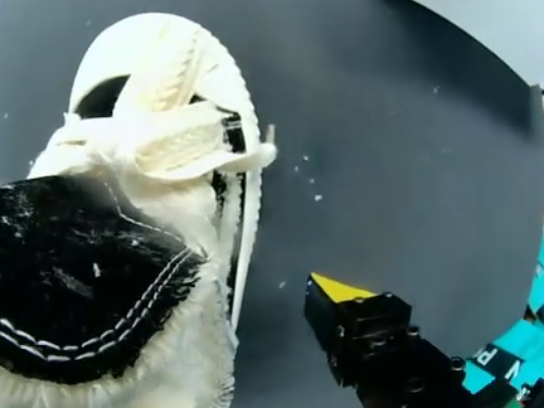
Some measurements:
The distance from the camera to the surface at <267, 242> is 6.2in.
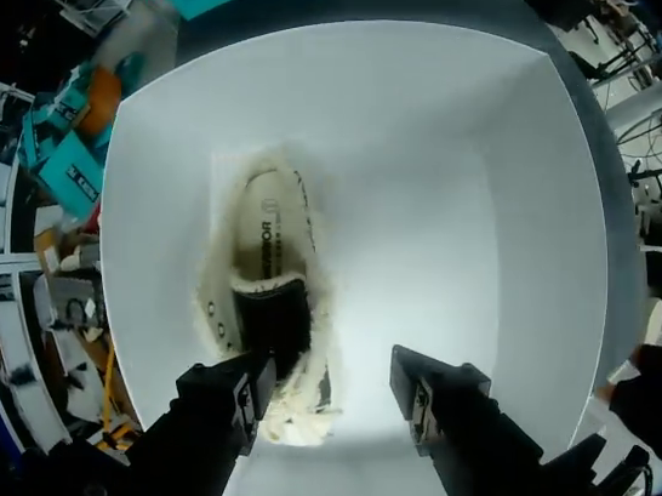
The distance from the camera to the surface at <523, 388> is 6.5in.
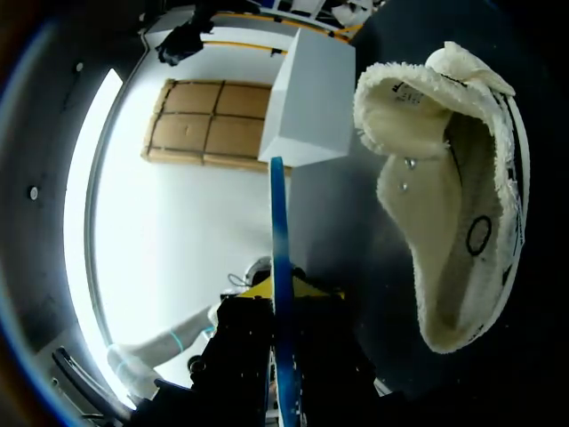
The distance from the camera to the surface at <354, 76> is 12.3in.
